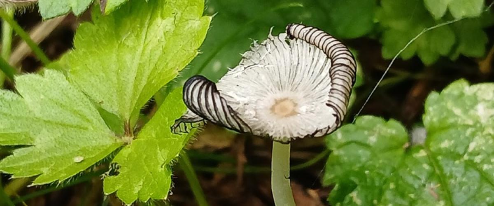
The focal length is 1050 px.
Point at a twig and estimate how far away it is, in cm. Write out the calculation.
Position in the image: (35, 38)
Edge pixels: (9, 62), (66, 15)
Size in the image = sqrt((66 - 9)^2 + (62 - 15)^2) = 74 px
Real size ≈ 1.8 cm
Depth = focal length * real size / size in the image = 1050 * 1.8 / 74 = 25.5 cm
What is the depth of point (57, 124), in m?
0.198
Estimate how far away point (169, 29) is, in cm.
20.0
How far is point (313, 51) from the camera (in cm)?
18.1
